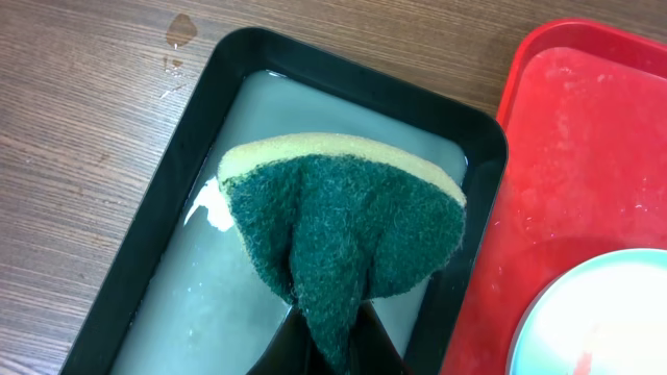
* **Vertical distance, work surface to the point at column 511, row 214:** 0.0 in
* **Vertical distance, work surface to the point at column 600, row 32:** 0.7 in
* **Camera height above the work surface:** 9.1 in
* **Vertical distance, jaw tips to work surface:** 5.1 in
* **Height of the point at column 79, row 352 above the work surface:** 1.4 in
